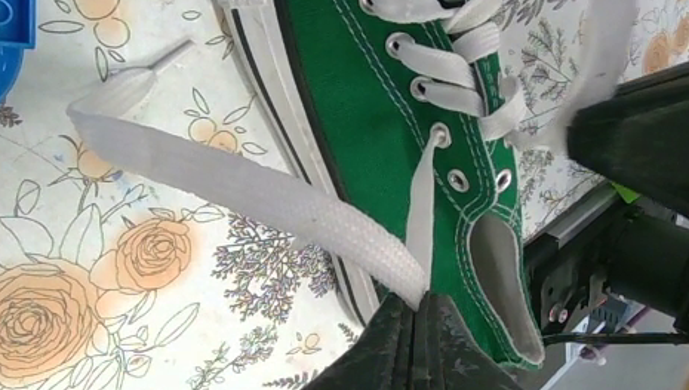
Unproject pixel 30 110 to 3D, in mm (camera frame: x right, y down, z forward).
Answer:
(-86, -23, 191)

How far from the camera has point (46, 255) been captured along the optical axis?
204 mm

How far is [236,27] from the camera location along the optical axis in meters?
0.21

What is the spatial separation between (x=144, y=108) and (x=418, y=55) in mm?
88

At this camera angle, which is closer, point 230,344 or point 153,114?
point 153,114

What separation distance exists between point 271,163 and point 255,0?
0.07 metres

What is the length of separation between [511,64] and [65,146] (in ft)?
0.71

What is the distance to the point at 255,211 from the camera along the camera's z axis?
4.99 inches

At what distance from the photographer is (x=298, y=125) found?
0.22 metres

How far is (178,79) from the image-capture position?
215mm

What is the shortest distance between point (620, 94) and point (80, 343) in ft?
0.60

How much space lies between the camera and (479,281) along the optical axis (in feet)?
0.84

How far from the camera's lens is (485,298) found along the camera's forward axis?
0.856 feet

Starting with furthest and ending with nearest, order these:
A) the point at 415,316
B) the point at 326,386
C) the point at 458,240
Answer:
the point at 458,240
the point at 415,316
the point at 326,386

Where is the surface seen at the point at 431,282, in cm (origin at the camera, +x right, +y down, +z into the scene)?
(3.6, 3.5, 25.4)

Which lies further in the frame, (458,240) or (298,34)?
(458,240)

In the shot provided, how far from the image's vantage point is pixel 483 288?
25.9cm
